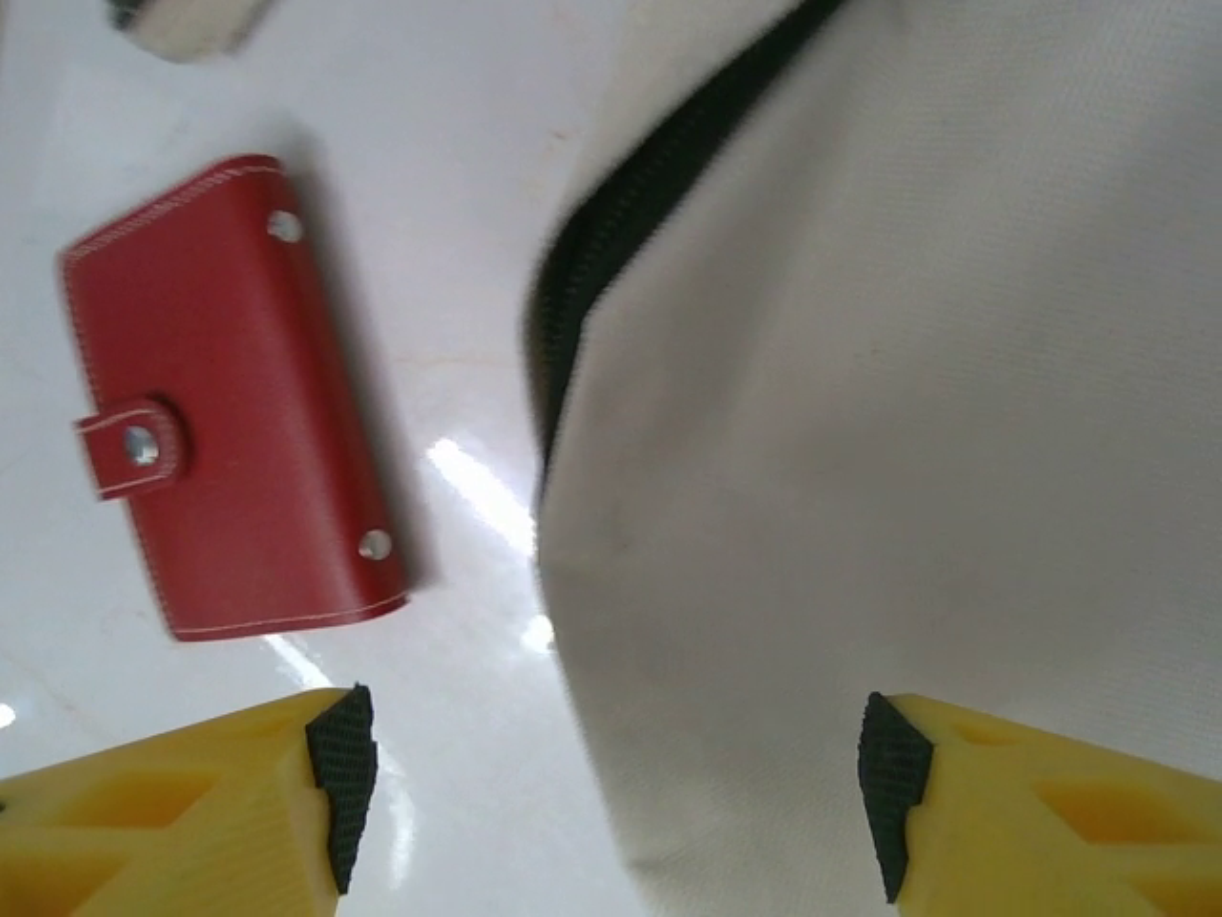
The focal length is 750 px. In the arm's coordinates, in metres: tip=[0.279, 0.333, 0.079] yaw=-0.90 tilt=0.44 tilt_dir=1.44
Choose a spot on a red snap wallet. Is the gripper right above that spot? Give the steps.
Red snap wallet: at (230, 449)
Spot straight below the gripper: (712, 579)
Gap right in the picture ≈ -0.111 m
Gap up in the picture ≈ 0.022 m
Picture right, in the arm's axes = (cos(yaw), sin(yaw)) = (cos(-0.90), sin(-0.90)) = (0.622, -0.783)
Picture up, in the arm's axes = (-sin(yaw), cos(yaw)) = (0.783, 0.622)
Move = gap right × picture right + gap up × picture up = -0.111 × (0.622, -0.783) + 0.022 × (0.783, 0.622) = (-0.052, 0.101) m
Target = tip + move = (0.279, 0.333) + (-0.052, 0.101) = (0.227, 0.434) m
Length of the move = √((-0.052)² + 0.101²) = 0.114 m
Lined up (within 0.02 m)? 0.114 ≥ 0.02, so no
